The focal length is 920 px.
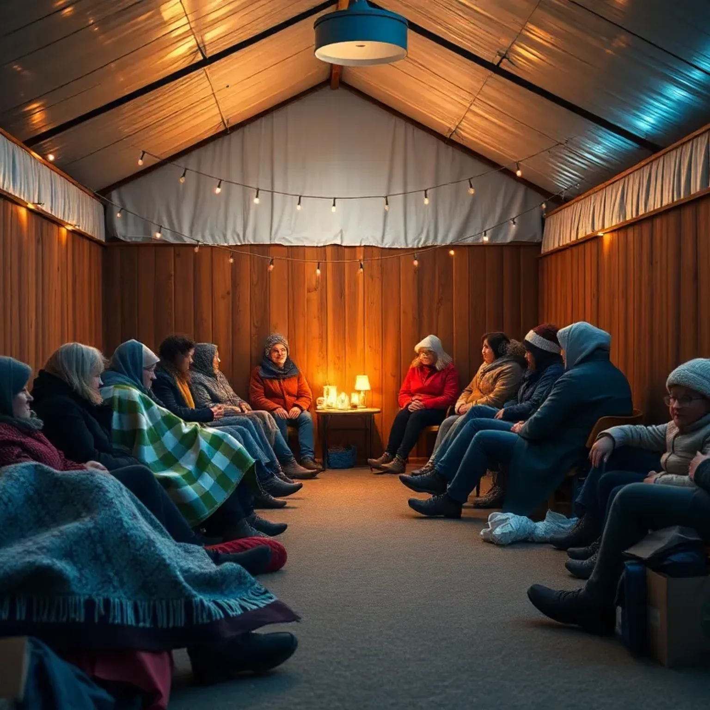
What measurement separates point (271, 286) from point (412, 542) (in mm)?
4163

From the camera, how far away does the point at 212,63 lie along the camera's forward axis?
6.63 m

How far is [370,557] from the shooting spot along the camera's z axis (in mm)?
4531

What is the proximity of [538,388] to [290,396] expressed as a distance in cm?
285

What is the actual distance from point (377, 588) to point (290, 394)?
4392 mm

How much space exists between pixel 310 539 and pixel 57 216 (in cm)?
324

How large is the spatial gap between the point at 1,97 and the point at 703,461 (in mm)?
4252

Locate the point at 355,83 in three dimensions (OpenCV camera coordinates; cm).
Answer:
(0, -250, 846)

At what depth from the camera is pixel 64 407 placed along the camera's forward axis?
399 centimetres

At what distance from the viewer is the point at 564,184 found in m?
7.88

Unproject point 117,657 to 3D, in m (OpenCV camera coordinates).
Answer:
(-0.62, 0.79, 2.38)

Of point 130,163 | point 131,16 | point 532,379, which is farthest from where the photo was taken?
point 130,163

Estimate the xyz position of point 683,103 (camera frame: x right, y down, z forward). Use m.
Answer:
(1.87, -1.43, 5.23)

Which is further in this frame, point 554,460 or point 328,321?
point 328,321

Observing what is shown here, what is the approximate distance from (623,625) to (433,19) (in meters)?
4.52

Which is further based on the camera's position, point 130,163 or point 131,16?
point 130,163

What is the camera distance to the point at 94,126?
657 cm

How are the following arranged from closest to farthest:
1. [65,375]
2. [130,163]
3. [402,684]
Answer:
[402,684]
[65,375]
[130,163]

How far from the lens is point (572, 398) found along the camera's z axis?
5.02 meters

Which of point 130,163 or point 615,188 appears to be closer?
point 615,188

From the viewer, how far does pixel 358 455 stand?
28.3ft

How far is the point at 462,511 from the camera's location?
5.89m

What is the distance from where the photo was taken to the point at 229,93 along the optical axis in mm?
7477
